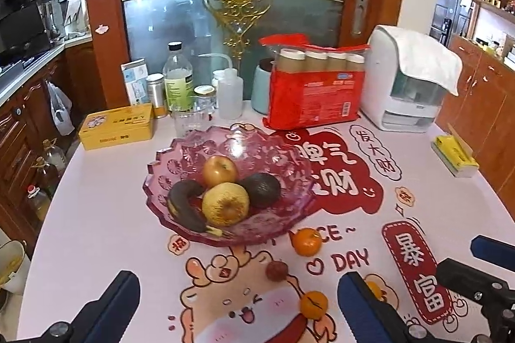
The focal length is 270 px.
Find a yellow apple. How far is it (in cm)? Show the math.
Position in the image: (219, 169)
Endpoints: (202, 174), (236, 166)
Apparent size = sqrt((236 - 202)^2 + (174 - 166)^2) = 35 px
Actual size ≈ 5.9 cm
Distance = focal length * actual size / apparent size = 270 * 5.9 / 35 = 45.5 cm
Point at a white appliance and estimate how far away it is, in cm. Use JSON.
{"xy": [409, 71], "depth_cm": 48.8}
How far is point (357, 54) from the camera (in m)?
0.573
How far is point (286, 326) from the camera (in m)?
0.331
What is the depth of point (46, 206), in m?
1.257
